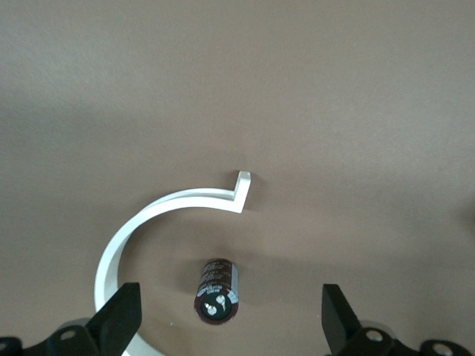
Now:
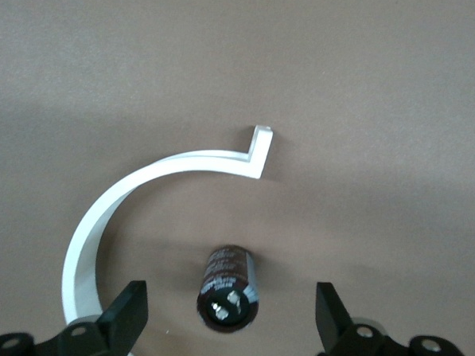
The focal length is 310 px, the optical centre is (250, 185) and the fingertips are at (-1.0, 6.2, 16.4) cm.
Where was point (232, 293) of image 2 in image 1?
[219, 296]
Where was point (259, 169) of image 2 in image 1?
[241, 206]
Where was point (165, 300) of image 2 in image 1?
[170, 299]
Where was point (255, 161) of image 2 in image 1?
[237, 200]
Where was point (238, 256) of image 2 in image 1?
[225, 268]
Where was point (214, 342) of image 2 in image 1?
[207, 331]
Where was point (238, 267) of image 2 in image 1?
[224, 277]
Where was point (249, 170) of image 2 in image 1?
[233, 206]
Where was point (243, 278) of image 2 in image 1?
[228, 285]
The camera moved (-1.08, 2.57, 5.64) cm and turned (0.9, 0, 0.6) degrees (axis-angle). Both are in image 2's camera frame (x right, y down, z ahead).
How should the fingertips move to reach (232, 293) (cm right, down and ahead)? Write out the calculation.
Match in image 1: (219, 296)
Lens distortion: small
Corrected for the turn = (219, 296) rotated by (-0.9, 0, -0.6) degrees = (220, 302)
Shift in x = 220 - 232 = -12 px
Pixels from centre = 220 - 250 = -30 px
Depth = (focal length · move right - pixels from centre · move ahead) / shift = (310 · (-1.08) - (-30) · 5.64) / (-12) = (-334.8 - (-169.2)) / (-12) = -165.6 / (-12) = 13.8 cm
Right of the camera = (x - centre x) · depth / focal length = (232 - 250) · 13.8 / 310 = -0.8 cm
Down from the camera = (y - centre y) · depth / focal length = (293 - 185) · 13.8 / 310 = 4.8 cm
Offset = (right, down, depth) - fingertips = (-0.8, 4.8, 13.8) - (-1.0, 6.2, 16.4) = (0.2, -1.4, -2.6) cm
Between the fingers? maybe
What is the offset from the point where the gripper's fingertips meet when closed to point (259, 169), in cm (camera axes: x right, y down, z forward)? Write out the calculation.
Match in image 1: (241, 206)
Lens distortion: small
Corrected for the turn = (241, 206) rotated by (-0.9, 0, -0.6) degrees = (241, 211)
Shift in y = 211 - 169 = 42 px
Pixels from centre = 211 - 185 = 26 px
Depth = (focal length · move down - pixels from centre · move ahead) / shift = (310 · 2.57 - 26 · 5.64) / 42 = (796.7 - 146.64) / 42 = 650.06 / 42 = 15.5 cm
Right of the camera = (x - centre x) · depth / focal length = (259 - 250) · 15.5 / 310 = 0.5 cm
Down from the camera = (y - centre y) · depth / focal length = (169 - 185) · 15.5 / 310 = -0.8 cm
Offset = (right, down, depth) - fingertips = (0.5, -0.8, 15.5) - (-1.0, 6.2, 16.4) = (1.5, -7.0, -0.9) cm
Between the fingers? no
